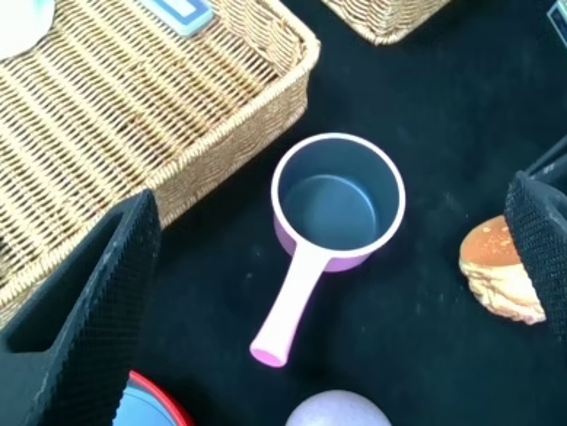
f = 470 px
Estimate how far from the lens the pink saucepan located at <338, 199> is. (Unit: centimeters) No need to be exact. 35 centimeters
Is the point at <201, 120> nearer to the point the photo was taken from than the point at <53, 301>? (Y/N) N
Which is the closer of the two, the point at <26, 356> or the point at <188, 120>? The point at <26, 356>
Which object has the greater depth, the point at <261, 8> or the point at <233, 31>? The point at <233, 31>
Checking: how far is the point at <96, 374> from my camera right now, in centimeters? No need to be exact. 9 centimeters
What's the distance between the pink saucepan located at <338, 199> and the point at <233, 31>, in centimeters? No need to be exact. 17 centimeters
